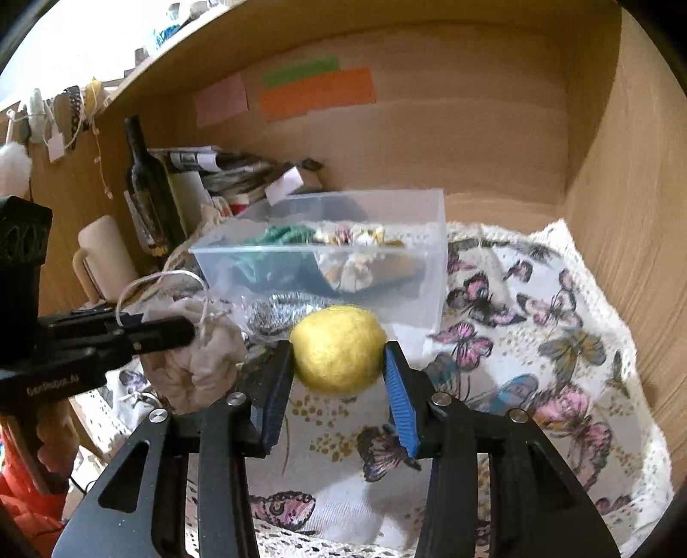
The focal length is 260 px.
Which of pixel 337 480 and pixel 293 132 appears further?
pixel 293 132

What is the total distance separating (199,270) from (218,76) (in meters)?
0.360

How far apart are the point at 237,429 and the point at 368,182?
404 millimetres

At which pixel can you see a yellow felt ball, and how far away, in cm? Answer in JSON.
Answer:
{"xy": [339, 350], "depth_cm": 10.5}

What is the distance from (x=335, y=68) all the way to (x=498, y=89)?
9.61 inches

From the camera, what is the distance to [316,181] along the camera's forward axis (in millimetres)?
415

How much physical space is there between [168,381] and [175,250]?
291 millimetres

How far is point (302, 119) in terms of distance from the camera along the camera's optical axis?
1.217 feet

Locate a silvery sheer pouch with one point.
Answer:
[279,307]

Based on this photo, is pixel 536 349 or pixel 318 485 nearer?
pixel 318 485

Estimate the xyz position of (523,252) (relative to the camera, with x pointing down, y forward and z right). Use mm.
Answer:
(-37, 251, 215)

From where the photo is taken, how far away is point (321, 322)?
114 millimetres

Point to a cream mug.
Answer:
[107,253]

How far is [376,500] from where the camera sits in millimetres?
94

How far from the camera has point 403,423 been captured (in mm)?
76

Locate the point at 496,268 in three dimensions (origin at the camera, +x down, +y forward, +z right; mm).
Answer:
(-18, 249, 170)

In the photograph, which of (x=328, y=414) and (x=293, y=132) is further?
(x=293, y=132)

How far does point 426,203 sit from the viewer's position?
291mm

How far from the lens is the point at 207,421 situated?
6.4cm

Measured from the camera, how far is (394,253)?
17.2 centimetres

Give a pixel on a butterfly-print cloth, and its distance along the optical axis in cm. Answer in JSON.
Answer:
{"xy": [537, 344], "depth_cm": 15.1}

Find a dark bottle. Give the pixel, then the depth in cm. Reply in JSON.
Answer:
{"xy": [148, 189], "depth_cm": 30.1}
